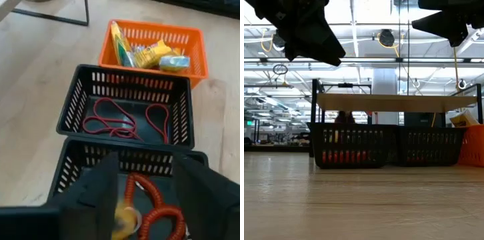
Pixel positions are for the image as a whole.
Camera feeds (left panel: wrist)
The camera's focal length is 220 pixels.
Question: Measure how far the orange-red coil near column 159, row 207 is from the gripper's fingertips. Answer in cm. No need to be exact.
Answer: The gap is 15cm.

